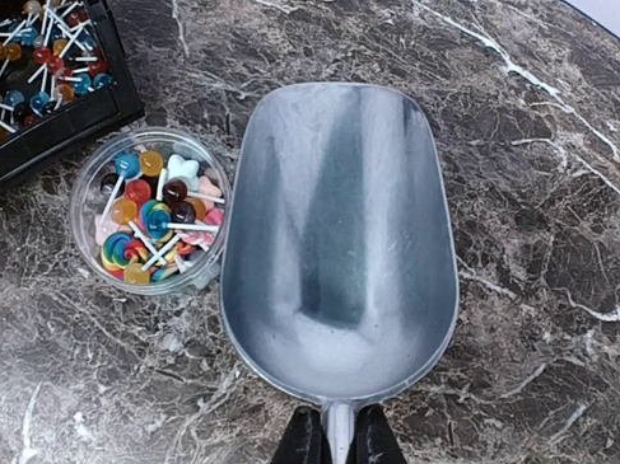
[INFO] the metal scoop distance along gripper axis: 4 cm
